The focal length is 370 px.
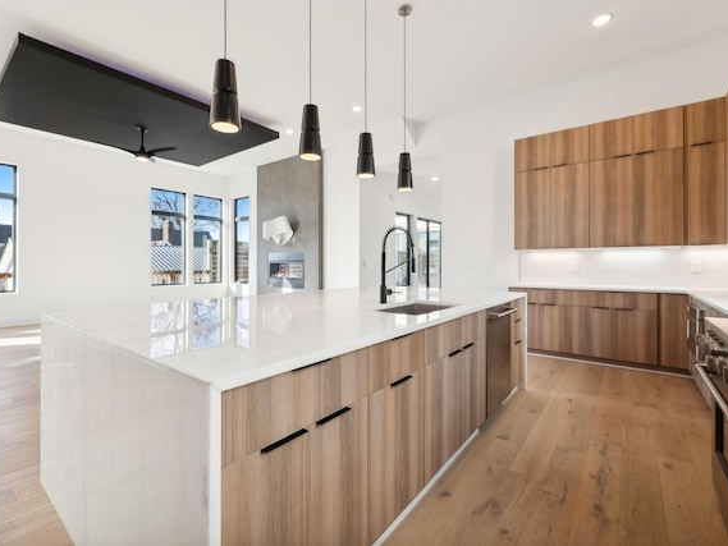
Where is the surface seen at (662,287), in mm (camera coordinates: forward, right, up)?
(3789, 3007, -142)

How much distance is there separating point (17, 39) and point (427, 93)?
13.4 feet

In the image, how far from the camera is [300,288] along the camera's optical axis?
22.9ft

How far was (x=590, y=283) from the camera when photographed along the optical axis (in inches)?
163

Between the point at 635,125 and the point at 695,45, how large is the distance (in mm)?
929

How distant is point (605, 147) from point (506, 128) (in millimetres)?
1252

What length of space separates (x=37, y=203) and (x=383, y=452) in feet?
24.2

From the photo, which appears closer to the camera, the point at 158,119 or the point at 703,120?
the point at 703,120

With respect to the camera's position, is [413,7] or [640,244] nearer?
[413,7]

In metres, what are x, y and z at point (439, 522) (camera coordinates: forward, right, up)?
(1.52, 0.31, -1.03)

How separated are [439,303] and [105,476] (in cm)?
178

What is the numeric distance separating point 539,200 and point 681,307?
1.62 meters

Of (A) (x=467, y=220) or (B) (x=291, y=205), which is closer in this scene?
(A) (x=467, y=220)

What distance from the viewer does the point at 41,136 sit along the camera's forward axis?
5.90 meters

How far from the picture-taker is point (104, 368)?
44.3 inches

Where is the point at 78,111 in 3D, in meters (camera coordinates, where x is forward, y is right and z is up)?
(4.23, -3.39, 1.91)

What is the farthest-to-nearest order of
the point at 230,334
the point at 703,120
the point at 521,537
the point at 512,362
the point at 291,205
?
the point at 291,205, the point at 703,120, the point at 512,362, the point at 521,537, the point at 230,334

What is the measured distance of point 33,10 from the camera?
116 inches

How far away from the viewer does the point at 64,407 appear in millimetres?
1393

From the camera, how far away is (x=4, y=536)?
1.40m

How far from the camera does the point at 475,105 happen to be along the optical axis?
483 cm

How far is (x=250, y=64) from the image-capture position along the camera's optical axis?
3.89m

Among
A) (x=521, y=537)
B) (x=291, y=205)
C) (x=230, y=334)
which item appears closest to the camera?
(x=230, y=334)
